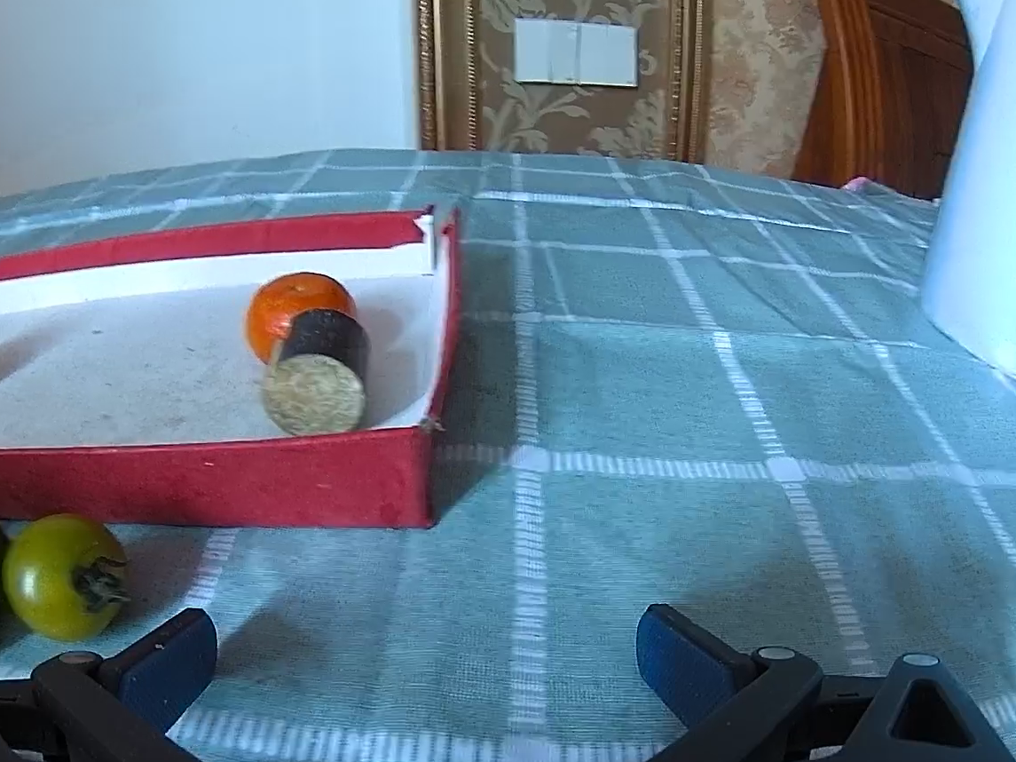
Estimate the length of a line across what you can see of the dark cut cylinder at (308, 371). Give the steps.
Real size ≈ 3.1 cm
Opposite edges: (268, 369), (364, 375)
Size in pixels = √((364 − 268)² + (375 − 369)²) = 96 px
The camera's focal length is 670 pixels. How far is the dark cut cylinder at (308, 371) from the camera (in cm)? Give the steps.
Distance from the camera = focal length × real size ÷ size in pixels = 670 × 3.1 ÷ 96 = 21.6 cm
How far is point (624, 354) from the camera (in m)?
0.271
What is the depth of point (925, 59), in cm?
73.8
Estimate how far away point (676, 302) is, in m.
0.314
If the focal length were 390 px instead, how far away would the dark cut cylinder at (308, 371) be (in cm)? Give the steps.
Distance from the camera = focal length × real size ÷ size in pixels = 390 × 3.1 ÷ 96 = 12.6 cm
